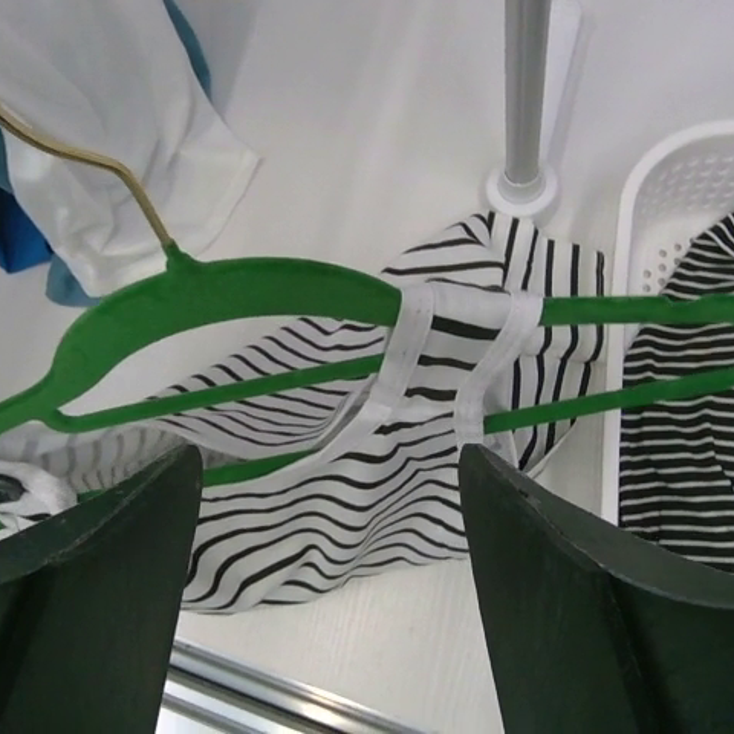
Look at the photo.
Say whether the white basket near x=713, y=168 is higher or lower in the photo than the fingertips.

higher

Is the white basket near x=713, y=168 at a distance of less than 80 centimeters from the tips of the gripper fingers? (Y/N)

Y

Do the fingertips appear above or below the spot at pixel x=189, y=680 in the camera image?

above

